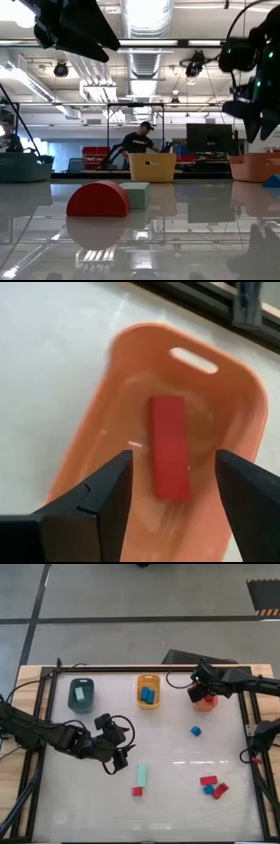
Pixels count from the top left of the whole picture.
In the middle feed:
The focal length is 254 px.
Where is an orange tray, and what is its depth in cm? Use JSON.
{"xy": [236, 399], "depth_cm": 17.6}
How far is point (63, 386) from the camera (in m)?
0.20
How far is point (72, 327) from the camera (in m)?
0.20
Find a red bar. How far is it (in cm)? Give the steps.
Position in the image: (170, 457)
Endpoints: (150, 450), (188, 448)
Size in pixels = sqrt((188 - 150)^2 + (450 - 448)^2) = 38 px
True size ≈ 2.9 cm
Depth = focal length * true size / size in pixels = 254 * 2.9 / 38 = 19.4 cm
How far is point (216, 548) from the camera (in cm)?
14.6
